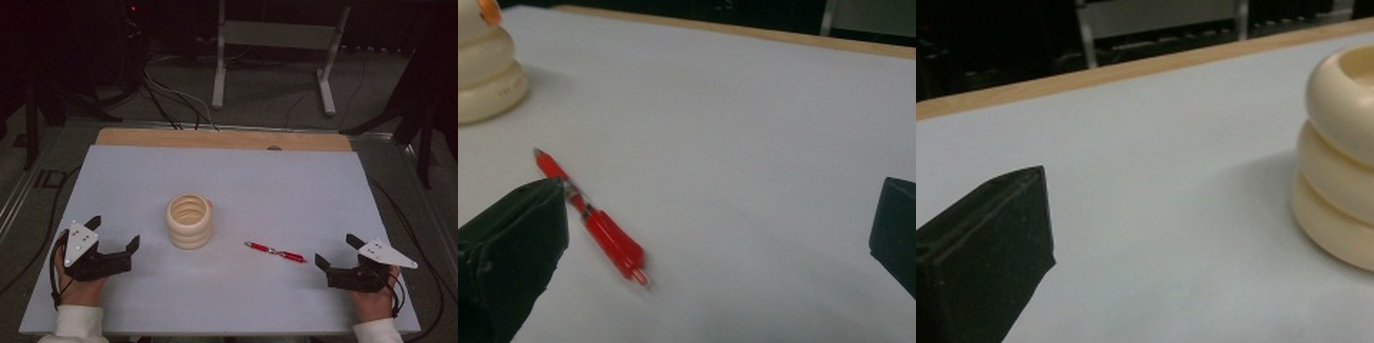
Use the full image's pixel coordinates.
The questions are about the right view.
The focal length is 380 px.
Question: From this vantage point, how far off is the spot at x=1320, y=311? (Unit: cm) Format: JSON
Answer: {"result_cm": 18.1}

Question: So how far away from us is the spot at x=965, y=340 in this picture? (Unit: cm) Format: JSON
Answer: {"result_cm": 6.8}

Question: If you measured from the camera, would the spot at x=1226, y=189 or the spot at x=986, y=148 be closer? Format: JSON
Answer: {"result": "spot at x=1226, y=189"}

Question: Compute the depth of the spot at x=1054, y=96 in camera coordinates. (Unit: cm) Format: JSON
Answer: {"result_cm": 40.5}

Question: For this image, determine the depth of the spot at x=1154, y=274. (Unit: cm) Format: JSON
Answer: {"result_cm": 21.4}

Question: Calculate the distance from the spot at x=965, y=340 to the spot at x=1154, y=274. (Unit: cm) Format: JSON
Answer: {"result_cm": 15.3}

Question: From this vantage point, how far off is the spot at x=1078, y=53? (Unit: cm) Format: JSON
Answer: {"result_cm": 209.0}

